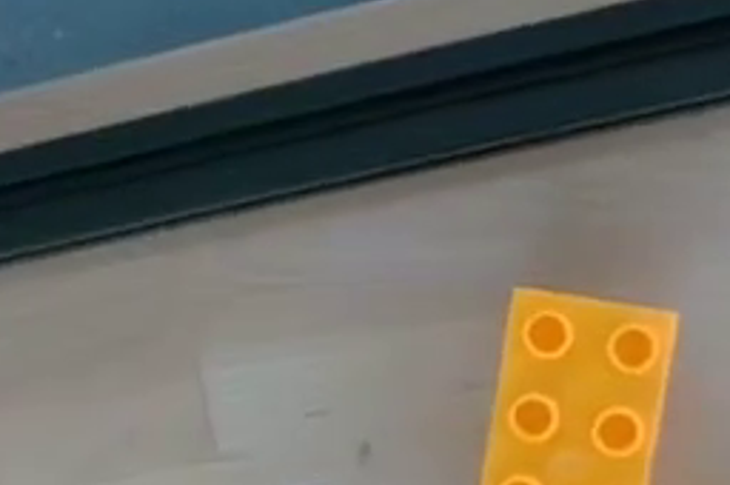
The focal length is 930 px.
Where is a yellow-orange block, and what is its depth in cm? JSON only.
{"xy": [585, 355], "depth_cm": 18.0}
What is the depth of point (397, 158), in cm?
19.0
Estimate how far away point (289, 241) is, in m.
0.203
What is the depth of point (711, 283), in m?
0.194
